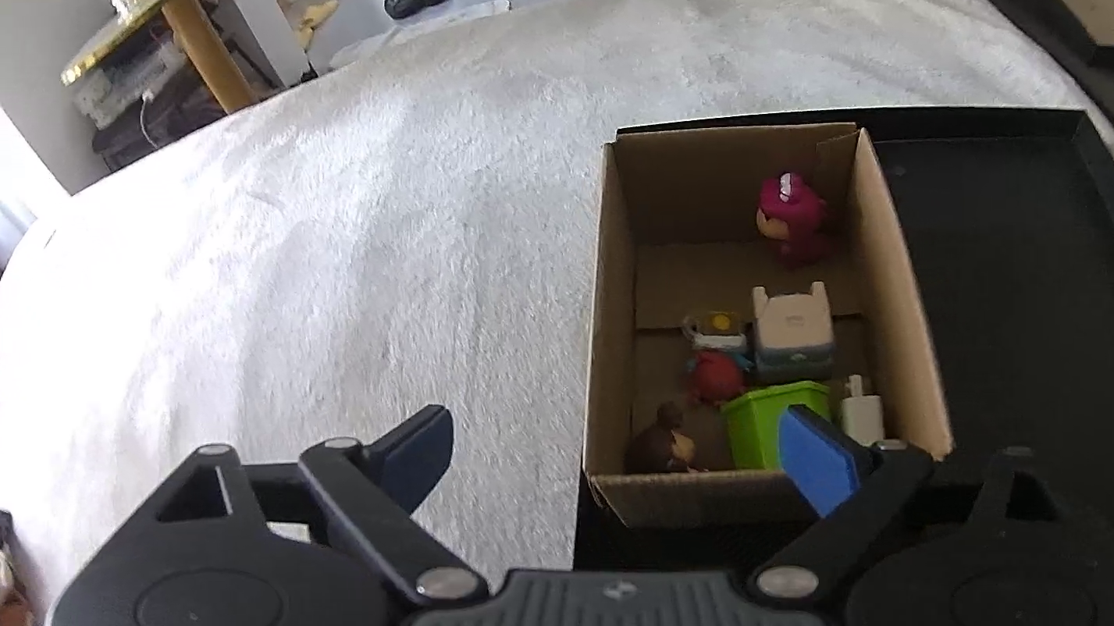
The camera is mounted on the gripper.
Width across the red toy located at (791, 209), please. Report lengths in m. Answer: 0.034 m.
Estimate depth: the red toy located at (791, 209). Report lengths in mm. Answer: 285 mm.
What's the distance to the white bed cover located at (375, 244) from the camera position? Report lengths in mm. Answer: 419 mm.
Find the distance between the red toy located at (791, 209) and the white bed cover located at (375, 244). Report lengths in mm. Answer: 305 mm.
